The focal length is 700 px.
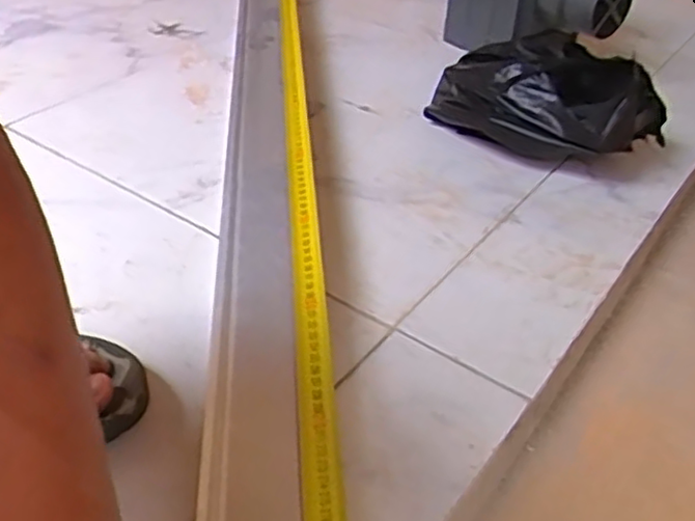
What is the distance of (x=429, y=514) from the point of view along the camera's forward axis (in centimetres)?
40.3

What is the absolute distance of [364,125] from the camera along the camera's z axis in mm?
777

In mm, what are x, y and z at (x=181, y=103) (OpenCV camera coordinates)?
(-190, -180, 805)

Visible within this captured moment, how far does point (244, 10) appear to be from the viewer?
0.910 m

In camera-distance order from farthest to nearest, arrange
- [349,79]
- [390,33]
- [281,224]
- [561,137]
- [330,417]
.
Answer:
[390,33] > [349,79] > [561,137] > [281,224] > [330,417]

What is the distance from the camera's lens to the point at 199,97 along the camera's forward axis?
801 millimetres

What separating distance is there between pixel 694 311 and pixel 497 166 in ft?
0.745

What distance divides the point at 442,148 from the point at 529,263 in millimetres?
194

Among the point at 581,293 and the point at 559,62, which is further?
the point at 559,62

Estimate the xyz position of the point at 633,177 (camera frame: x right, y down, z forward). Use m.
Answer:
(0.273, -0.079, 0.673)

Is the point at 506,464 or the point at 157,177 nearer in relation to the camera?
the point at 506,464

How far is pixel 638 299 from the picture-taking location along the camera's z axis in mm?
606

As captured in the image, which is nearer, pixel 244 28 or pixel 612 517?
pixel 612 517

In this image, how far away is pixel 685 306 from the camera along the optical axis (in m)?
0.610

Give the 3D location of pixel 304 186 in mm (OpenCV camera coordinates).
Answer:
(-36, -62, 589)

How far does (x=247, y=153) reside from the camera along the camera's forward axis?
0.639 metres

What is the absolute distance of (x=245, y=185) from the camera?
598 millimetres

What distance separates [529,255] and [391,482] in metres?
0.250

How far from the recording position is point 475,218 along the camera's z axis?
0.633m

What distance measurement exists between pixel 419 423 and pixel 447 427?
18mm

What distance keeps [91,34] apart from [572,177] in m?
0.662

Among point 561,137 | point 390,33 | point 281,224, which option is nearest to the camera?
point 281,224

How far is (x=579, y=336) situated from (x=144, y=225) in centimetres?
36.9
